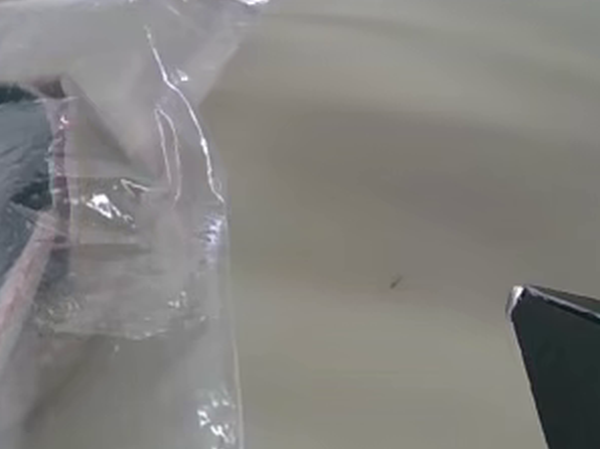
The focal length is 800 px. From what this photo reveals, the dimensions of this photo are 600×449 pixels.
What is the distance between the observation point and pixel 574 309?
0.10 m

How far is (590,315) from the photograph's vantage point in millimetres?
92

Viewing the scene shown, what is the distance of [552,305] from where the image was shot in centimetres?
10.0

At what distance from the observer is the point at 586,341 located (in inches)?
3.63
